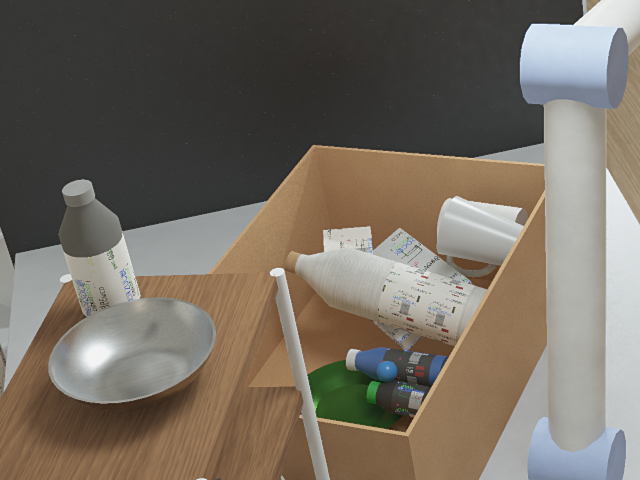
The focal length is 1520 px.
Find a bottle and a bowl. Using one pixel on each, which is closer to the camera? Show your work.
Bottle: at (403, 361), depth ≈ 211.1 cm
Bowl: at (133, 354), depth ≈ 151.0 cm
Depths: 151.0 < 211.1
Answer: bowl
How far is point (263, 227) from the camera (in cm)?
222.0
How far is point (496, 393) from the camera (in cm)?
201.5
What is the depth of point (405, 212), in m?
2.344
